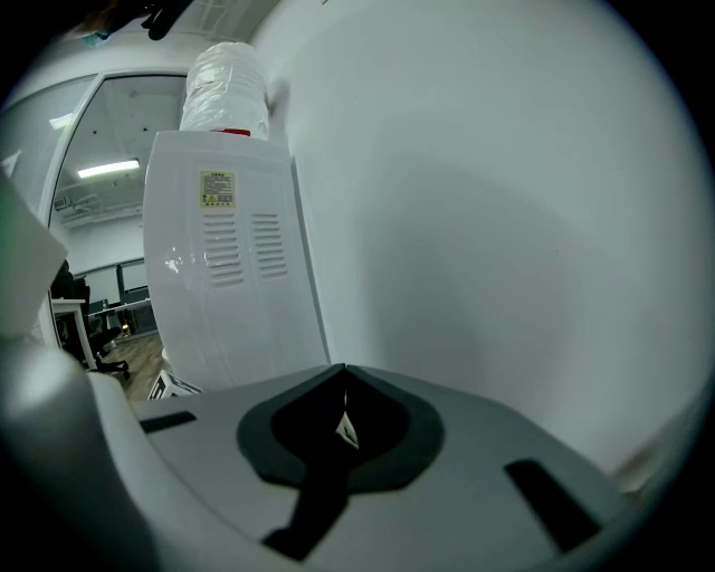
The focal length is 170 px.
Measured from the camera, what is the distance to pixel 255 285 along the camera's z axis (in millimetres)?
256

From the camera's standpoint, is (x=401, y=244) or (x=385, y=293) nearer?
(x=401, y=244)

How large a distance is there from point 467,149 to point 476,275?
123mm

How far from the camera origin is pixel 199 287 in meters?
0.194

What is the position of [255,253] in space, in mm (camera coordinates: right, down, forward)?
(-163, -55, 256)

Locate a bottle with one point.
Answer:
(226, 84)

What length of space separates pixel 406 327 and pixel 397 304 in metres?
0.033

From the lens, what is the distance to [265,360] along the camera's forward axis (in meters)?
0.260

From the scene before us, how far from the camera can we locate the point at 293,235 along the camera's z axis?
0.988 ft

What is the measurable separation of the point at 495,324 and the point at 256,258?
33.5cm

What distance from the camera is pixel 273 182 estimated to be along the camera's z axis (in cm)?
26.9

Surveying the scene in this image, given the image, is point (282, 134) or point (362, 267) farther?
point (282, 134)

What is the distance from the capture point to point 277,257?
284 millimetres

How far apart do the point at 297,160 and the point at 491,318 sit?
1.346ft

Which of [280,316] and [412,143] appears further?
[280,316]

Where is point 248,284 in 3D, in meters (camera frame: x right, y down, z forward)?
(-0.169, -0.003, 0.248)

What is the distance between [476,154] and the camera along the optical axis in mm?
112

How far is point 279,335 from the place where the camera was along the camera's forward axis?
0.283m
